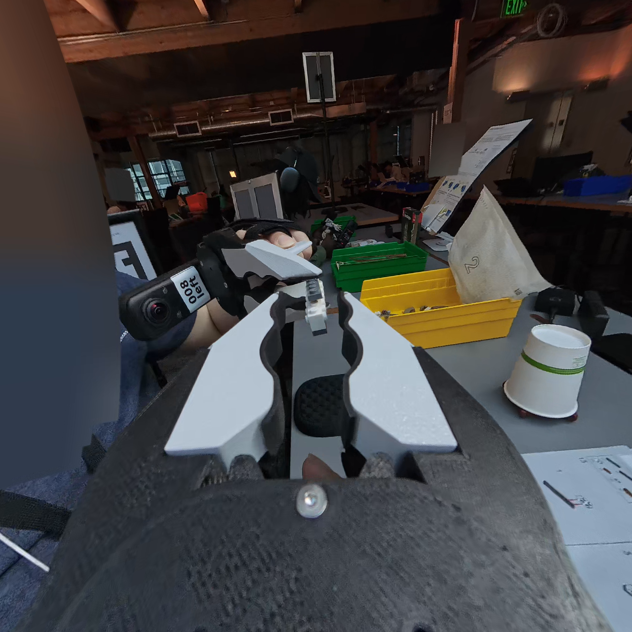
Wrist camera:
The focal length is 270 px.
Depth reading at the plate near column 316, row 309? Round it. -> The plate near column 316, row 309 sits about 14 cm away.
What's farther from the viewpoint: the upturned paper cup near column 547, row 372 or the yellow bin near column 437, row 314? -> The yellow bin is deeper.
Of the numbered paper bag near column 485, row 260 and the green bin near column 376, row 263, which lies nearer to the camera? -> The numbered paper bag is nearer.
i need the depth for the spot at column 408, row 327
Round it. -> Estimated at 54 cm.
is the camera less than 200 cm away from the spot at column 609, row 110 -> no
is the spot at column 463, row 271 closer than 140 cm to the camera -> yes
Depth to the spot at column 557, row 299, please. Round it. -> Roughly 64 cm.
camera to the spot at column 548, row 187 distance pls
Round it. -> Looks like 217 cm.
